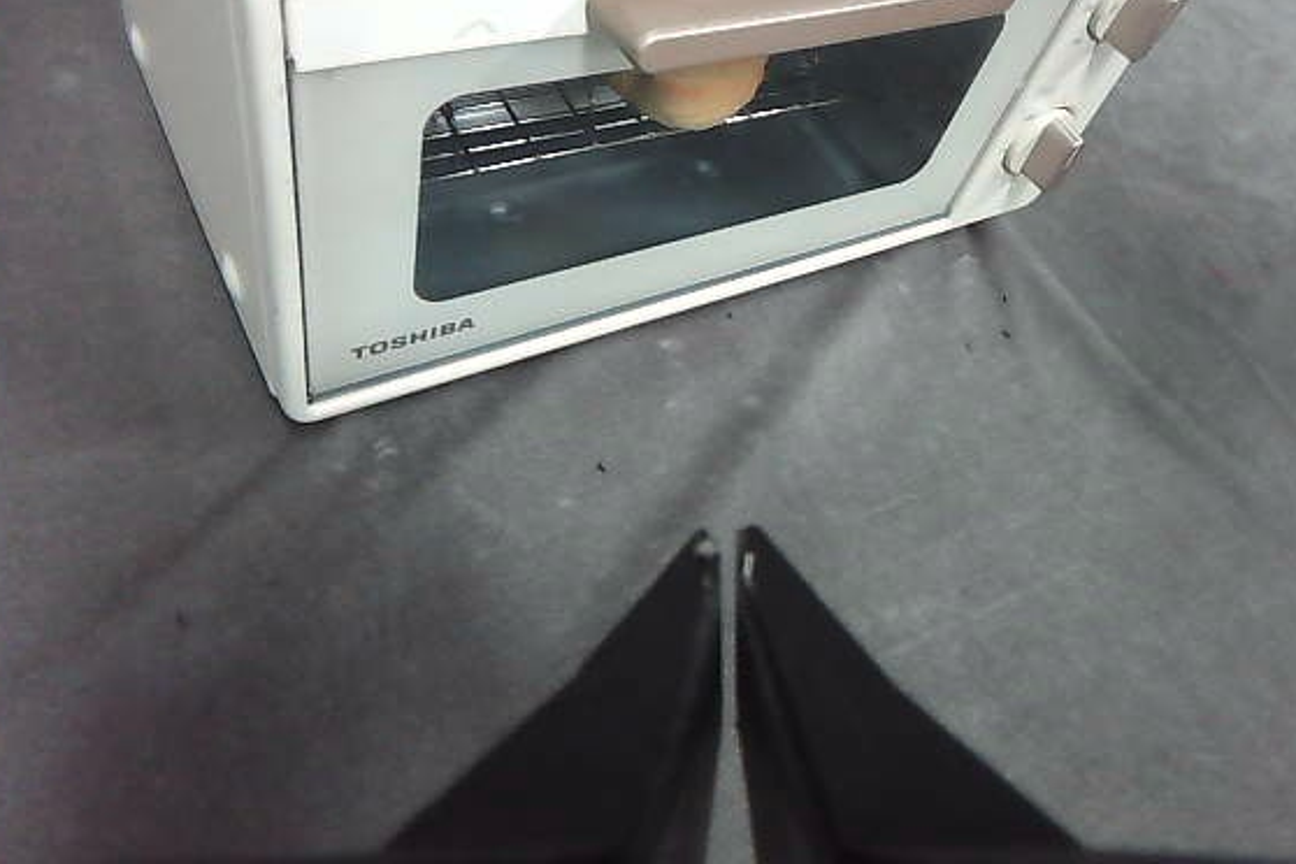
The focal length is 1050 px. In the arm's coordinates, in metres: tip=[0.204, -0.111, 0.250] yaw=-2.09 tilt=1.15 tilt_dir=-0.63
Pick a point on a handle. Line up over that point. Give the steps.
Handle: at (670, 26)
Spot straight below the gripper: below the picture
Offset right in the picture ≈ -0.009 m
Offset up in the picture ≈ 0.162 m
Picture right, in the arm's axes = (cos(yaw), sin(yaw)) = (cos(-2.09), sin(-2.09)) = (-0.496, -0.868)
Picture up, in the arm's axes = (-sin(yaw), cos(yaw)) = (0.868, -0.496)
Move = offset right × picture right + offset up × picture up = -0.009 × (-0.496, -0.868) + 0.162 × (0.868, -0.496) = (0.145, -0.073) m
New position = tip + move = (0.204, -0.111) + (0.145, -0.073) = (0.349, -0.184) m
Distance to move = √(0.145² + (-0.073)²) = 0.162 m
Already lined up (within 0.02 m)? 0.162 ≥ 0.02, so no
